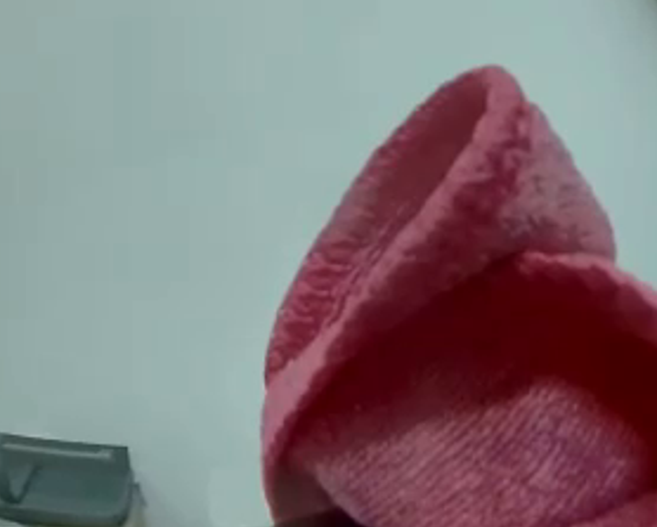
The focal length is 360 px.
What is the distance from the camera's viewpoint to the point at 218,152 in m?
0.548

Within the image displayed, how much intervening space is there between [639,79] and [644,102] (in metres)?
0.097

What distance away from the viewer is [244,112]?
56.0 centimetres

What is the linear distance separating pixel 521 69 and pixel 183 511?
106.6cm

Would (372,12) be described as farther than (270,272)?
Yes

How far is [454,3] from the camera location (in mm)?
682

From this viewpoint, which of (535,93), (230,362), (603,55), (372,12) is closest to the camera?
(230,362)

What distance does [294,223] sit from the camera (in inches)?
22.27

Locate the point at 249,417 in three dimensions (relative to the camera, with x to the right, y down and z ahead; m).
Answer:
(-0.125, 0.214, 0.521)

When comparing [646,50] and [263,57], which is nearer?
[263,57]

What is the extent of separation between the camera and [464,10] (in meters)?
0.687

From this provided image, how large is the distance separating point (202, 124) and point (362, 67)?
277 millimetres

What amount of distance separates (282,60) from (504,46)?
50.8 centimetres

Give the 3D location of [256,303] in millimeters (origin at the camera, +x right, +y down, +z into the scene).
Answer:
(-103, 55, 543)

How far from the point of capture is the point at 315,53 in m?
0.594

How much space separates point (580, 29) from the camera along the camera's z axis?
810mm

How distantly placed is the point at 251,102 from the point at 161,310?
31.7 centimetres

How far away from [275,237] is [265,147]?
5.25 inches

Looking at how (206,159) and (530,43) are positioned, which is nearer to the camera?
(206,159)

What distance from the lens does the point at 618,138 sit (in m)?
0.820

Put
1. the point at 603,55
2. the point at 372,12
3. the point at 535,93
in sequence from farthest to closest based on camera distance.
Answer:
1. the point at 603,55
2. the point at 535,93
3. the point at 372,12

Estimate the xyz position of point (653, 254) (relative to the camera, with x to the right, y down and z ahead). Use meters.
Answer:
(1.034, -0.072, 0.841)

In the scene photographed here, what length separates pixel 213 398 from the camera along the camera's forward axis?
1.683ft
